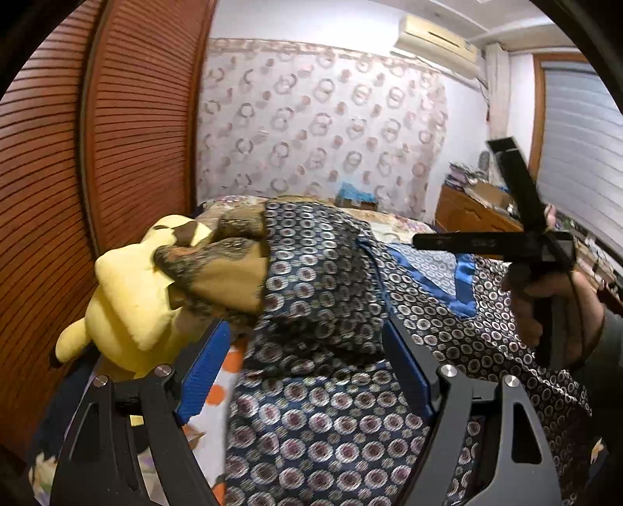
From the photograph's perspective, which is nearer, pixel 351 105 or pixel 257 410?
pixel 257 410

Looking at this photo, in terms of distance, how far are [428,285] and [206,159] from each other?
199.5 centimetres

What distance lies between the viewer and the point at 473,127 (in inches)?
62.30

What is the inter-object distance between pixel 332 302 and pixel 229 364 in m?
0.100

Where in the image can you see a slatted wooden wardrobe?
[97, 155]

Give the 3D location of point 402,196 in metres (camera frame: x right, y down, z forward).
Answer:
(0.855, -0.576, 1.960)

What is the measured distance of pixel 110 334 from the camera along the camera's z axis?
10.65 inches

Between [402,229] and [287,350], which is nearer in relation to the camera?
[287,350]

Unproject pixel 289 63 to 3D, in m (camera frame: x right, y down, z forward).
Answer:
(-0.125, -1.547, 1.400)

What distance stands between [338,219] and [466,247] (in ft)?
0.597

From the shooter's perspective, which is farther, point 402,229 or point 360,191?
point 360,191

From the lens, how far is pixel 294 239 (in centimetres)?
25.2

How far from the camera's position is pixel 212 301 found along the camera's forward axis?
0.193 metres

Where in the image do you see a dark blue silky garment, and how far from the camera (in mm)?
[319, 280], 211 mm

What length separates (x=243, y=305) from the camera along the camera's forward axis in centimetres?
18.8

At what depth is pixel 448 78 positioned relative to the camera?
1.377m

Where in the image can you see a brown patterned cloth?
[218,273]

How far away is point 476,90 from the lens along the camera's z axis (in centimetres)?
137.8

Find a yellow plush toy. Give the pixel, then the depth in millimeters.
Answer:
[128, 304], 276 millimeters

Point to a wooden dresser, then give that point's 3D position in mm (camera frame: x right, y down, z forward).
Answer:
(467,213), at (1314, -389, 1606)

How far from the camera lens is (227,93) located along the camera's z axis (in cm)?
150.3

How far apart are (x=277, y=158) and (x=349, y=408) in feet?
6.295
